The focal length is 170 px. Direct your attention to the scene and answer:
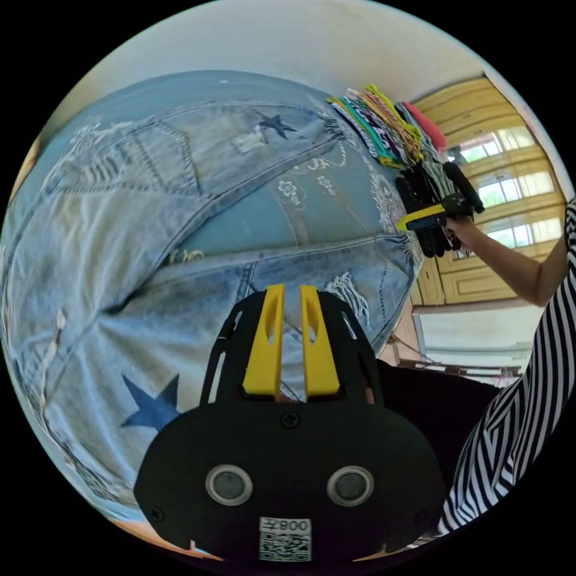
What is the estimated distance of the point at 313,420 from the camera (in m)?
0.046

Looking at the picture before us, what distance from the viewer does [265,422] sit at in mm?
46

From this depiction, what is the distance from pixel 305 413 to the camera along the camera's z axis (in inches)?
1.91

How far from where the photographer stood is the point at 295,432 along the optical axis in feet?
0.141

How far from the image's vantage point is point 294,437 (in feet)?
0.137
